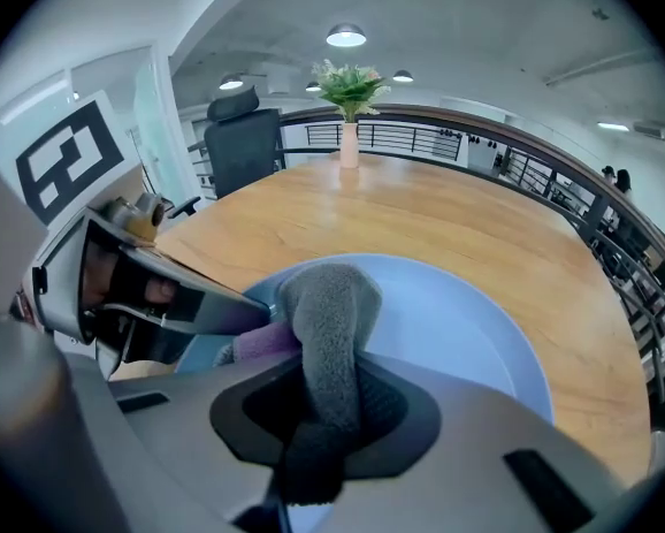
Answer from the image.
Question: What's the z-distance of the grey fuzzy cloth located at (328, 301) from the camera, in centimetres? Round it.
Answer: Roughly 10 centimetres.

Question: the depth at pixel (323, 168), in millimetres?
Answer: About 492 millimetres from the camera.

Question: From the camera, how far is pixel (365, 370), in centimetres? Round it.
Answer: Estimated at 8 centimetres.

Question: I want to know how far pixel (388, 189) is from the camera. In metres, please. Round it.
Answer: About 0.35 metres from the camera.

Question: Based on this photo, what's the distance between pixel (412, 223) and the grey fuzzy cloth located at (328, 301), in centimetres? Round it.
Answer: That's roughly 22 centimetres.

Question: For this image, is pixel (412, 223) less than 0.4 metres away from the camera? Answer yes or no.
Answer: Yes.

